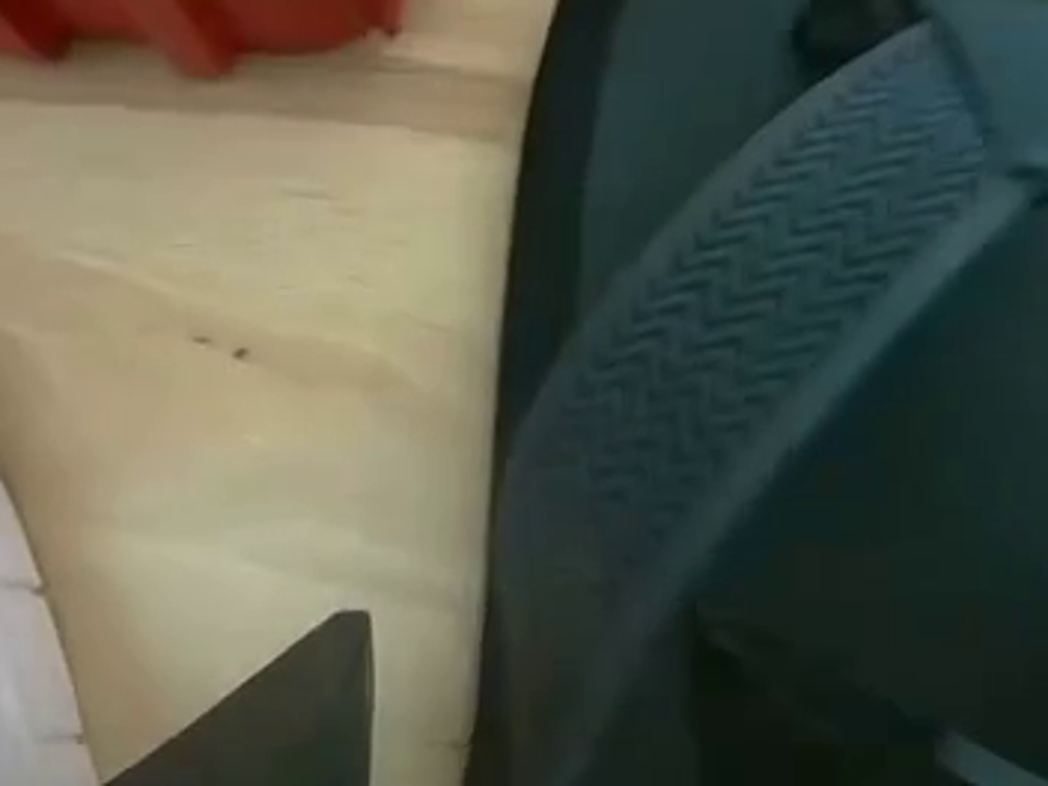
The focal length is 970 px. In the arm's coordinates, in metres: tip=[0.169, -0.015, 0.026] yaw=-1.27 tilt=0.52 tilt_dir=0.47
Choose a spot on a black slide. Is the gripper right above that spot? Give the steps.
Black slide: at (906, 382)
Going straight down, the gripper lands at: (544, 641)
Error right in the picture ~ 0.056 m
Error up in the picture ~ 0.038 m
Picture right, in the arm's axes = (cos(yaw), sin(yaw)) = (cos(-1.27), sin(-1.27)) = (0.296, -0.955)
Picture up, in the arm's axes = (-sin(yaw), cos(yaw)) = (0.955, 0.296)
Move = error right * picture right + error up * picture up = 0.056 * (0.296, -0.955) + 0.038 * (0.955, 0.296) = (0.053, -0.042) m
Target = tip + move = (0.169, -0.015) + (0.053, -0.042) = (0.222, -0.057) m
Length of the move = sqrt(0.053**2 + (-0.042)**2) = 0.068 m
Lined up (within 0.02 m)? 0.068 >= 0.02, so no
